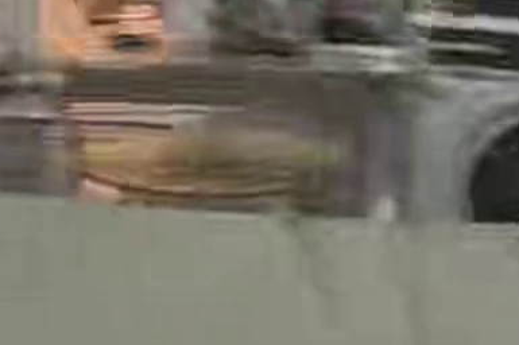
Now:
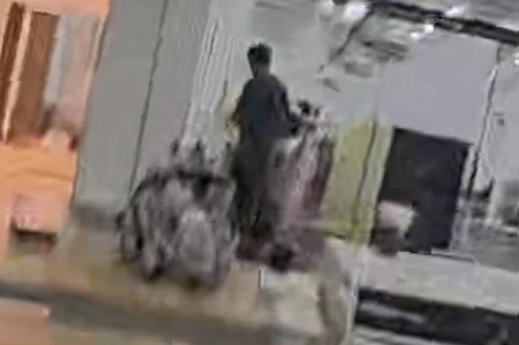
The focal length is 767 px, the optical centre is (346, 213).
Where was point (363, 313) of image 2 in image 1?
[437, 52]
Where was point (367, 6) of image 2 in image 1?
out of view
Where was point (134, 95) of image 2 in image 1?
out of view
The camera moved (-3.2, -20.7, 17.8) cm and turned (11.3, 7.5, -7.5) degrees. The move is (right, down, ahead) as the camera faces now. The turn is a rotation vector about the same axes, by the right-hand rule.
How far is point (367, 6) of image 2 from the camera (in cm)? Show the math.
Same point in image 1: out of view, so can't triangulate
Depth ≈ 856.6 cm
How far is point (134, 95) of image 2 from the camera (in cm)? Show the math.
Same point in image 1: out of view, so can't triangulate
Depth ≈ 620.3 cm
